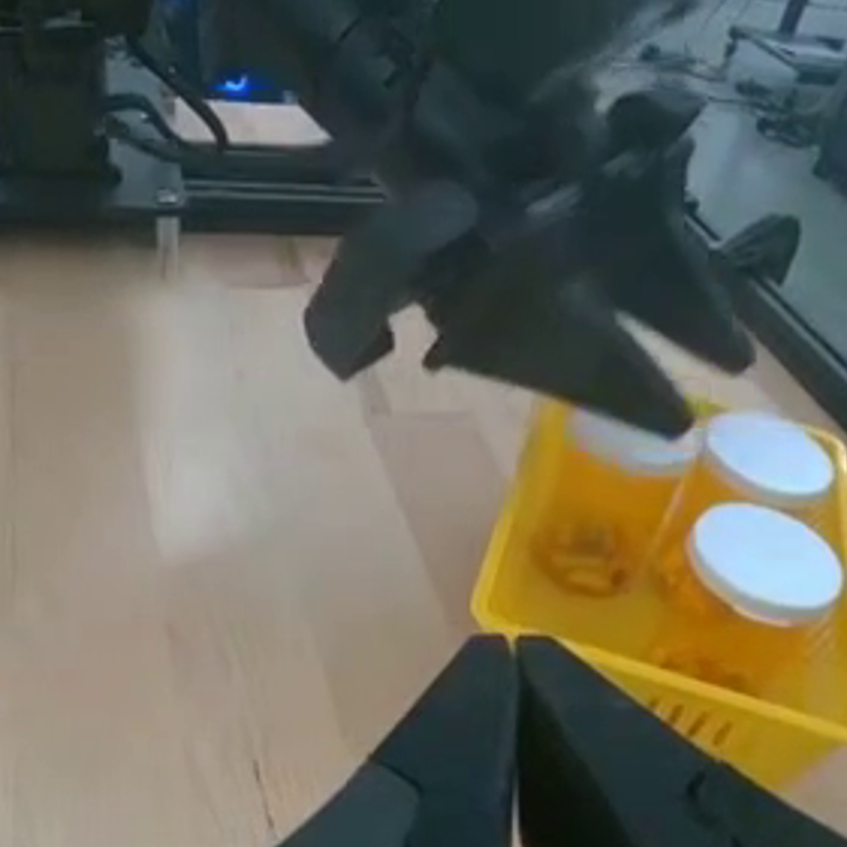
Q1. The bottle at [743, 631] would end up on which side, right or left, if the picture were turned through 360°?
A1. right

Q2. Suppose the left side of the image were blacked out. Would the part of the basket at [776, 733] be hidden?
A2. no

